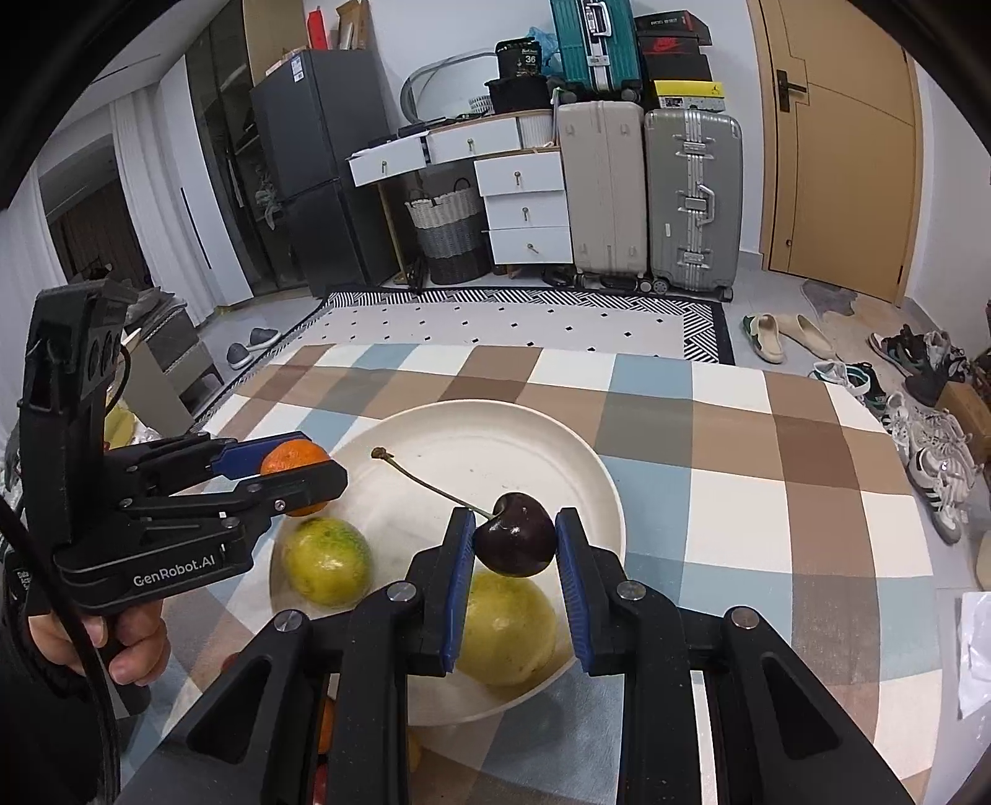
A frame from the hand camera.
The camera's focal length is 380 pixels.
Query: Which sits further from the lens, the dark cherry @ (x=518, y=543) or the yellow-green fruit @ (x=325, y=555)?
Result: The yellow-green fruit.
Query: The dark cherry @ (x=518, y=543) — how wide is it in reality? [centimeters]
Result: Roughly 2.3cm.
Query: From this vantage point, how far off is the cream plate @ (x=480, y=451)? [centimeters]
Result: Roughly 24.7cm.
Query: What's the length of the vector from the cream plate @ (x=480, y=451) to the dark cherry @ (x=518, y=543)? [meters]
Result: Roughly 0.139m.
